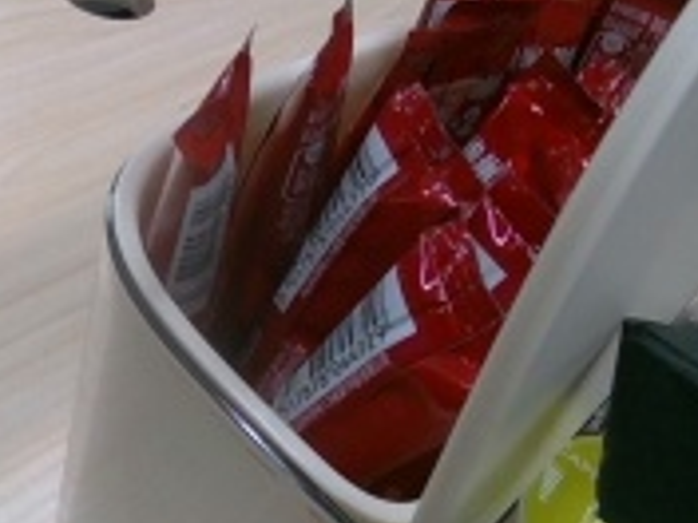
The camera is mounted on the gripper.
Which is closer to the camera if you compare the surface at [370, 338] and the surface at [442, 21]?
surface at [370, 338]
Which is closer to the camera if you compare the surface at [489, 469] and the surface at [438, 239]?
surface at [489, 469]
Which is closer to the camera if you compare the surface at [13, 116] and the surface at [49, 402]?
surface at [49, 402]
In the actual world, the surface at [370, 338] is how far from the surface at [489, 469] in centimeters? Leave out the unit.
4.5
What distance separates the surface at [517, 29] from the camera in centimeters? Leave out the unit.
18.0
